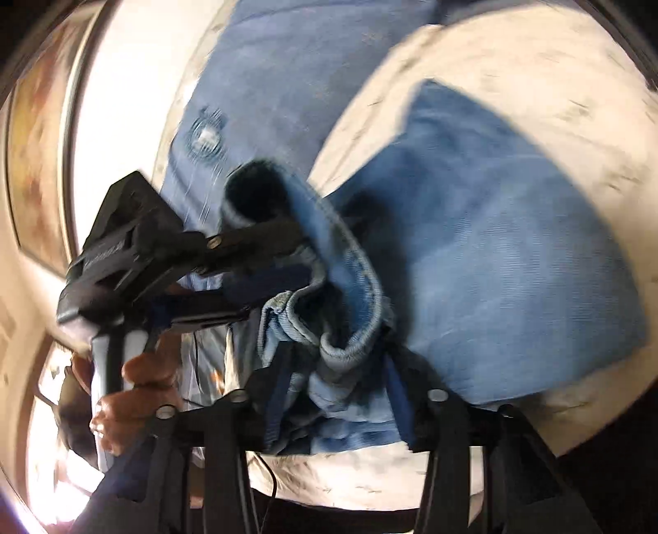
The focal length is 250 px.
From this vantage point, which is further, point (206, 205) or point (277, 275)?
point (206, 205)

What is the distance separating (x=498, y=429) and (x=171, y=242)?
131 millimetres

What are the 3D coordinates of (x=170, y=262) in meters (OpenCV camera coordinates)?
(-0.060, -0.007, 0.079)

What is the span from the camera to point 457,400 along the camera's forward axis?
0.234 ft

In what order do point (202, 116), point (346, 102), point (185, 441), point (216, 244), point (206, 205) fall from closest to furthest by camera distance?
point (185, 441) → point (216, 244) → point (346, 102) → point (202, 116) → point (206, 205)

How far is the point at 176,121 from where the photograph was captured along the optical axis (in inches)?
25.46

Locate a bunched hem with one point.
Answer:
(346, 349)

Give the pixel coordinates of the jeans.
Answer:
(494, 247)

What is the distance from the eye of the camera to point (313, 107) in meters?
0.42

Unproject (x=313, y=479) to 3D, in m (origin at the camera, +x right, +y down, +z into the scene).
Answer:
(-0.018, 0.185, 0.182)

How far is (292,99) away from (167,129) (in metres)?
0.62

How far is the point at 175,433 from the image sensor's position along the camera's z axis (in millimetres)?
59

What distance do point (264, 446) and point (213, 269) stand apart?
0.222ft

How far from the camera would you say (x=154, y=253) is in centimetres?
7.3

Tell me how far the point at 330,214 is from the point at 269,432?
0.305ft

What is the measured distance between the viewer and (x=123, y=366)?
4.04 inches

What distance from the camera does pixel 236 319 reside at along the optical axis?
0.14 meters

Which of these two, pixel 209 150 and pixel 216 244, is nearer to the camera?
pixel 216 244

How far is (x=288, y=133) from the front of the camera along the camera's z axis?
46.1 cm

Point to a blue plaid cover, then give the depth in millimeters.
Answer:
(288,82), 392 millimeters
